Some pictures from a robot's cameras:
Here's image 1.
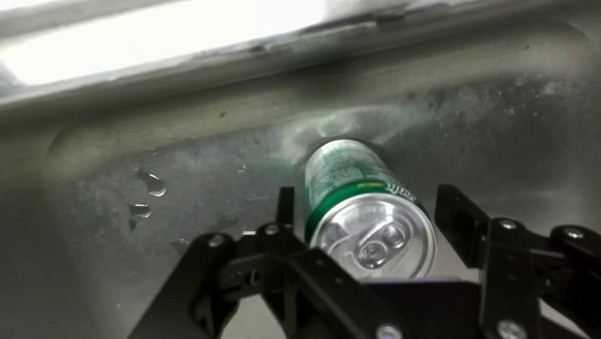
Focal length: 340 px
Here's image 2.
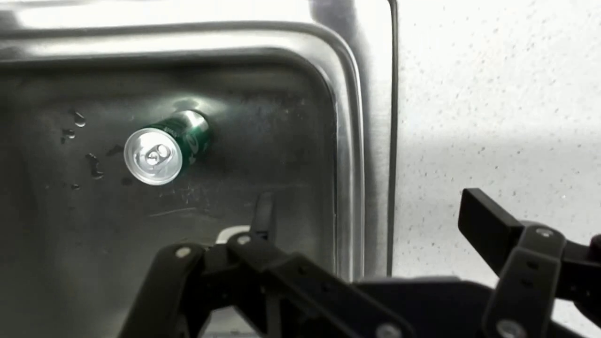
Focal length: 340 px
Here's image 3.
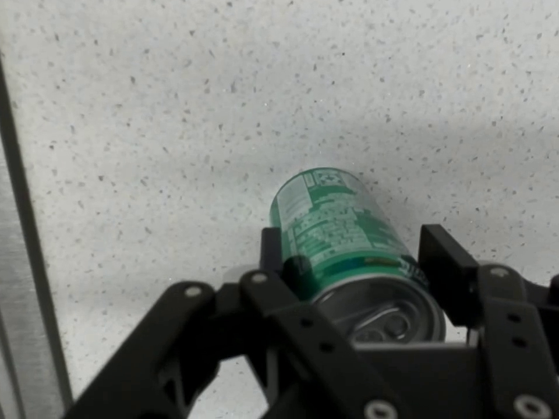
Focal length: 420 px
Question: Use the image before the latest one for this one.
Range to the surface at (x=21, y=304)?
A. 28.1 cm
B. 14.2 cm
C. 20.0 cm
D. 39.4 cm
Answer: D. 39.4 cm

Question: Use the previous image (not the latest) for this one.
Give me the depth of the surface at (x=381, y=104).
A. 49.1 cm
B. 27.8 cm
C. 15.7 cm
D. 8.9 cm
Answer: B. 27.8 cm

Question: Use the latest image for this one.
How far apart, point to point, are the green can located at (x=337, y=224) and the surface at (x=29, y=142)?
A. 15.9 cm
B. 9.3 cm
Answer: A. 15.9 cm

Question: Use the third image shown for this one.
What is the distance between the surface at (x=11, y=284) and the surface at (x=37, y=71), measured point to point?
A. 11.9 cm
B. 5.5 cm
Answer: A. 11.9 cm

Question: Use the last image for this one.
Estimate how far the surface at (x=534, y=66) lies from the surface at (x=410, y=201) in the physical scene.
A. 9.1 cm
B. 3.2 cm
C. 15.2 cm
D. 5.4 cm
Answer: A. 9.1 cm

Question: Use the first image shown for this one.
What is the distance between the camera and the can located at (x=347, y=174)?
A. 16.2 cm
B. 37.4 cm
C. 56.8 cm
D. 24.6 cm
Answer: A. 16.2 cm

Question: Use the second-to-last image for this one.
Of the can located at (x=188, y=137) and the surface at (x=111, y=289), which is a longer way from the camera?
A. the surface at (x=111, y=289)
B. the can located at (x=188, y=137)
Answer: A. the surface at (x=111, y=289)

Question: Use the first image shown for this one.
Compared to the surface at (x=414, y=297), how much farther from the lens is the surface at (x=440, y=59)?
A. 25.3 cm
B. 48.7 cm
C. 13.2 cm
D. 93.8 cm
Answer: C. 13.2 cm

